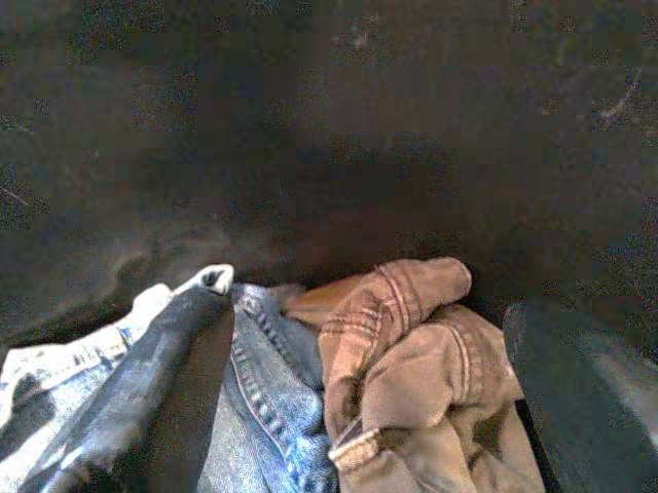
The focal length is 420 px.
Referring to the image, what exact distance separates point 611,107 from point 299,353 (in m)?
0.159

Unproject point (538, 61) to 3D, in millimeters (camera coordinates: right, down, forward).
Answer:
(52, -46, 104)

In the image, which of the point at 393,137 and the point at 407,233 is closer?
the point at 393,137

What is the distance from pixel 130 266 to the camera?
0.213 meters

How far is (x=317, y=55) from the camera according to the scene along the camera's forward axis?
126 millimetres

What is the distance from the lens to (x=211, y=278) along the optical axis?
246 mm

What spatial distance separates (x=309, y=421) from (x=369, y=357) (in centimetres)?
3.4

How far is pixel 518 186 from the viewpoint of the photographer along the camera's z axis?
137mm

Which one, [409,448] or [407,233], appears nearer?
[409,448]

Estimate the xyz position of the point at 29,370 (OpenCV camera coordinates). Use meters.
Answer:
(-0.132, 0.054, 0.183)

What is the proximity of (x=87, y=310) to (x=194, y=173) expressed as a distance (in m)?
0.112

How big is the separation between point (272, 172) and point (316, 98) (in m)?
0.046

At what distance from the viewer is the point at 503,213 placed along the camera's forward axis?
150 mm

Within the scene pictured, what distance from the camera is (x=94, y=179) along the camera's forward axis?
0.155m

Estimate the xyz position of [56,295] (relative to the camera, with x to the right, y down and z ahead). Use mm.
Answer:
(-133, 24, 202)

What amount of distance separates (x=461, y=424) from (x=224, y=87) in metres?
0.151

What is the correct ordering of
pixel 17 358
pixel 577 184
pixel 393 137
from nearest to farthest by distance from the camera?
pixel 577 184 < pixel 393 137 < pixel 17 358

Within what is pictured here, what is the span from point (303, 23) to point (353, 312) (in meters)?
0.110

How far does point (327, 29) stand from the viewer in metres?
0.119

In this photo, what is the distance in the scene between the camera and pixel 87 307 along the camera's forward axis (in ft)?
0.730

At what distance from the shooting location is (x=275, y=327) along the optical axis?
23.4 cm

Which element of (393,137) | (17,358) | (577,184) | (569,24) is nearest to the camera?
(569,24)

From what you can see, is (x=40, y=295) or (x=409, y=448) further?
(x=40, y=295)
